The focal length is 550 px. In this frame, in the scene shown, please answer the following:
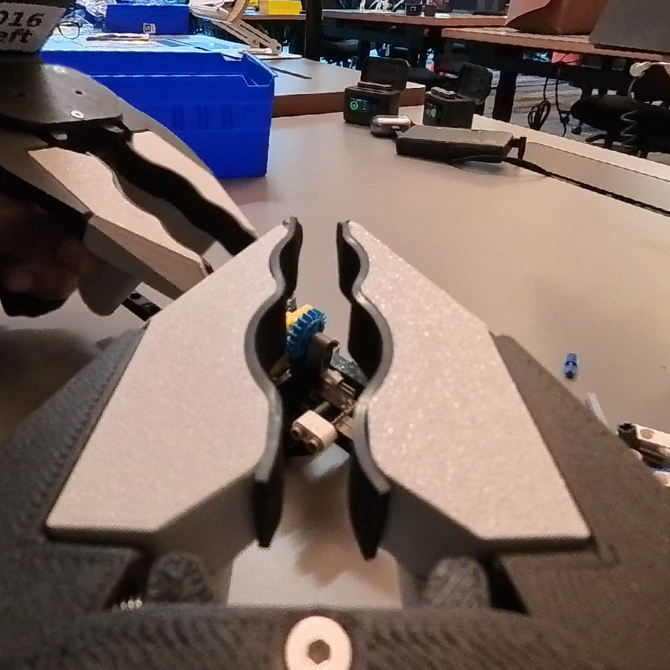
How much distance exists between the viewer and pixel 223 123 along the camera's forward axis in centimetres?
51.6

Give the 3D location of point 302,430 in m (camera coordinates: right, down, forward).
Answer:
(-0.014, 0.036, 0.229)

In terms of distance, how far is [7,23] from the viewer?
0.217m

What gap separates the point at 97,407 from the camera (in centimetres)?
8.0

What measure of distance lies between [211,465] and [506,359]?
0.161 ft

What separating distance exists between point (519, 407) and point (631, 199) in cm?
56.4

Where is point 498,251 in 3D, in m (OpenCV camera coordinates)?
(0.127, -0.069, 0.428)

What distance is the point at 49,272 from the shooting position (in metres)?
0.255

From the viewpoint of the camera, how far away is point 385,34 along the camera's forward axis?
2.648 metres

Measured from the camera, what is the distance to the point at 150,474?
7.2 cm

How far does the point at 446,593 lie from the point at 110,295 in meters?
0.209

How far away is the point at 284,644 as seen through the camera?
0.054 m

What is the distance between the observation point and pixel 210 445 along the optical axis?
0.076 metres

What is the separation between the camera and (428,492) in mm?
71

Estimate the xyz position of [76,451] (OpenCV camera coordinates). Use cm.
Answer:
(-3.5, 1.5, 7.5)
